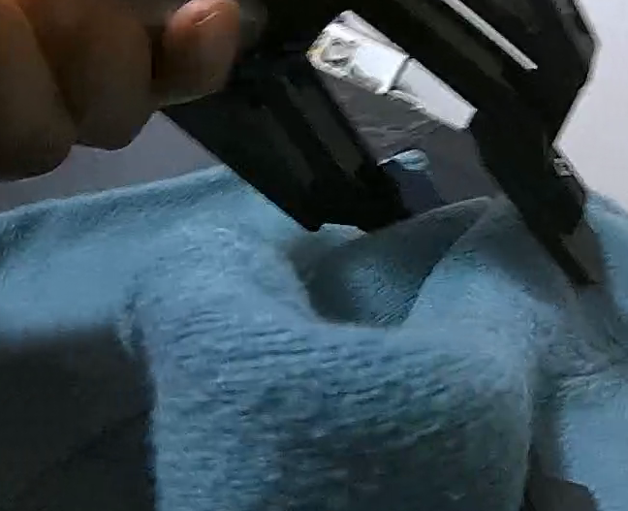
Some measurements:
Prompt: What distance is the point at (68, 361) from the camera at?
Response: Its depth is about 16 centimetres.

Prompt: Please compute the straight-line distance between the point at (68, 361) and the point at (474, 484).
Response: About 13 centimetres apart.

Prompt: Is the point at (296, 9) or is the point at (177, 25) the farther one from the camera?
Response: The point at (296, 9) is further away.

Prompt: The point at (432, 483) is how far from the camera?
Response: About 8 centimetres.

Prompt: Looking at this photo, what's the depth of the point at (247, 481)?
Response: About 7 centimetres from the camera.

